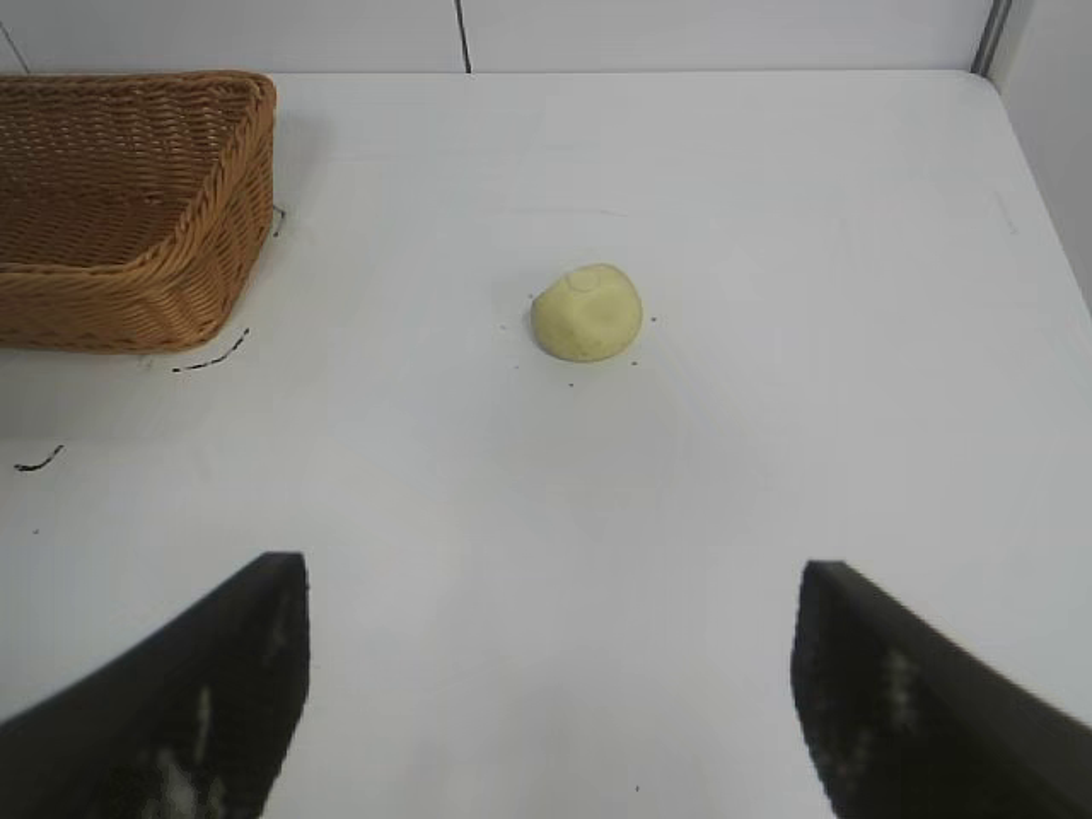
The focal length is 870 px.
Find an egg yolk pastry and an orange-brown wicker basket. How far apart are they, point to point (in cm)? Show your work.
Egg yolk pastry: pixel (589, 316), depth: about 47.8 cm
Orange-brown wicker basket: pixel (139, 272), depth: about 43.6 cm
Difference in the image plane: about 22.5 cm
Depth difference = 47.8 - 43.6 = 4.2 cm
Straight-line distance = sqrt(difference in the image plane^2 + depth difference^2) = sqrt(22.5^2 + 4.2^2) = 22.9 cm
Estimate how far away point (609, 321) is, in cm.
48.2
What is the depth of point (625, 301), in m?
0.488
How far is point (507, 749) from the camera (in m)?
0.354
